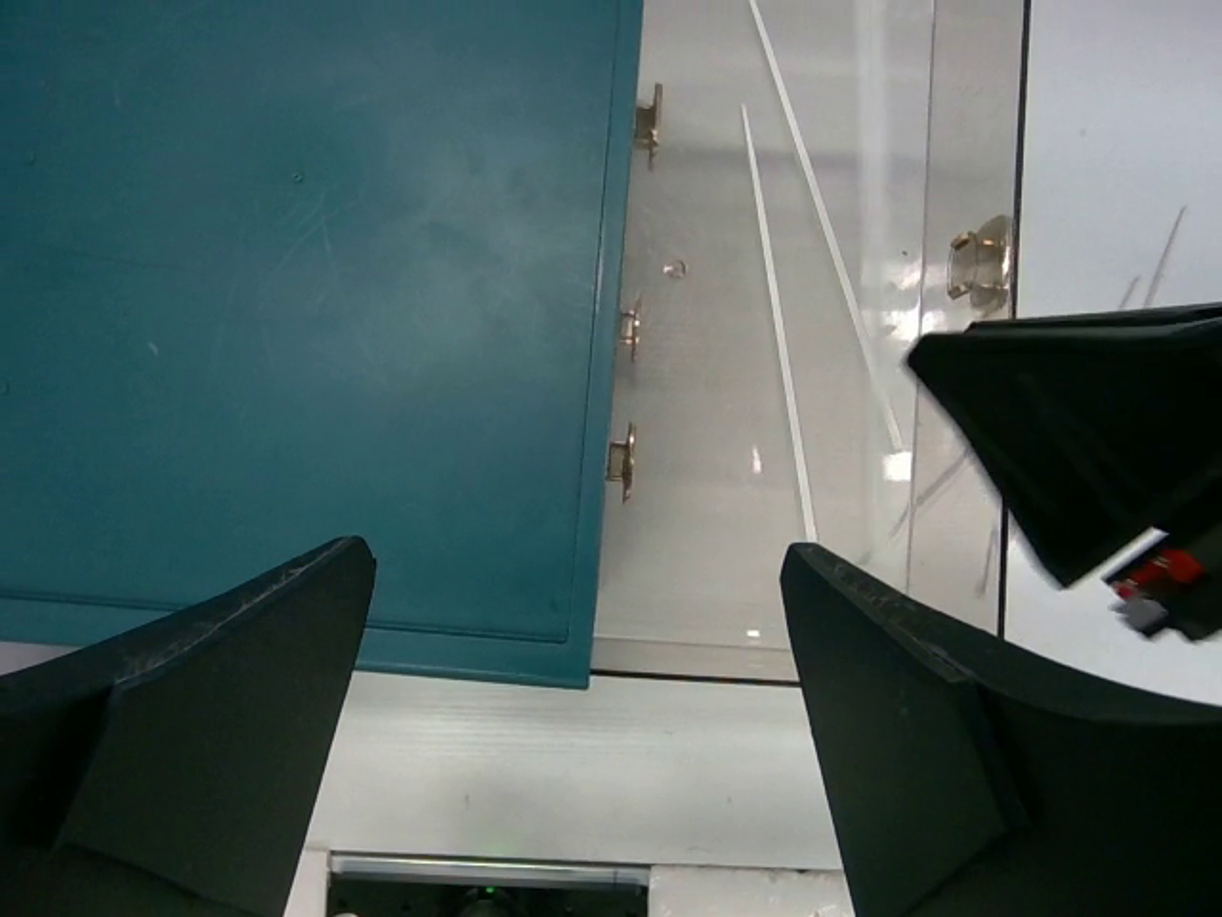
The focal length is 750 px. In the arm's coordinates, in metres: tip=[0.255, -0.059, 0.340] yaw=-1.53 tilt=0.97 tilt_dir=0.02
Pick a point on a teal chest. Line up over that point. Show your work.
Teal chest: pixel (287, 287)
Where the gripper would land: (581, 547)
Gap right in the image ~ -0.100 m
Gap up in the image ~ 0.088 m
Image right, in the arm's axes = (cos(yaw), sin(yaw)) = (cos(-1.53), sin(-1.53)) = (0.041, -0.999)
Image up, in the arm's axes = (-sin(yaw), cos(yaw)) = (0.999, 0.041)
Move = gap right * image right + gap up * image up = -0.100 * (0.041, -0.999) + 0.088 * (0.999, 0.041) = (0.084, 0.104) m
Goal = tip + move = (0.255, -0.059) + (0.084, 0.104) = (0.339, 0.045) m
Length of the move = sqrt(0.084**2 + 0.104**2) = 0.134 m
Already lined up (within 0.02 m)? 0.134 >= 0.02, so no
